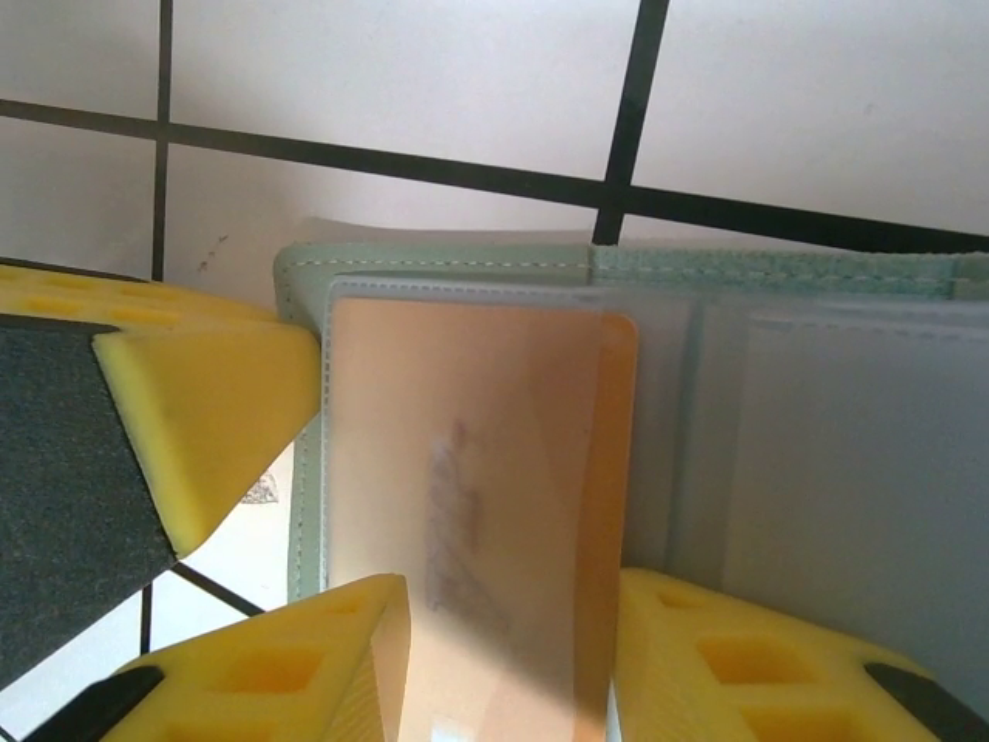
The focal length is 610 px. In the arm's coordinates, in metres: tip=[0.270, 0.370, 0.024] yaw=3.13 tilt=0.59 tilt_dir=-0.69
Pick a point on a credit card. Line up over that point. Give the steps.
Credit card: pixel (481, 449)
Spot straight below the gripper: (514, 596)
Error right in the image ≈ -0.005 m
Error up in the image ≈ 0.023 m
Image right, in the arm's axes = (cos(yaw), sin(yaw)) = (cos(3.13), sin(3.13)) = (-1.000, 0.012)
Image up, in the arm's axes = (-sin(yaw), cos(yaw)) = (-0.012, -1.000)
Move = error right × image right + error up × image up = -0.005 × (-1.000, 0.012) + 0.023 × (-0.012, -1.000) = (0.005, -0.023) m
Goal = tip + move = (0.270, 0.370) + (0.005, -0.023) = (0.275, 0.347) m
Length of the move = √(0.005² + (-0.023)²) = 0.024 m
Lined up before moving (within 0.02 m)? 0.024 ≥ 0.02, so no
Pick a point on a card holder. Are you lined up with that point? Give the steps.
Card holder: pixel (450, 255)
Spot straight below the gripper: (514, 596)
Error right in the image ≈ -0.013 m
Error up in the image ≈ 0.053 m
Image right, in the arm's axes = (cos(yaw), sin(yaw)) = (cos(3.13), sin(3.13)) = (-1.000, 0.012)
Image up, in the arm's axes = (-sin(yaw), cos(yaw)) = (-0.012, -1.000)
Move = error right × image right + error up × image up = -0.013 × (-1.000, 0.012) + 0.053 × (-0.012, -1.000) = (0.012, -0.053) m
Goal = tip + move = (0.270, 0.370) + (0.012, -0.053) = (0.282, 0.317) m
Length of the move = √(0.012² + (-0.053)²) = 0.054 m
Lined up (within 0.02 m)? 0.054 ≥ 0.02, so no
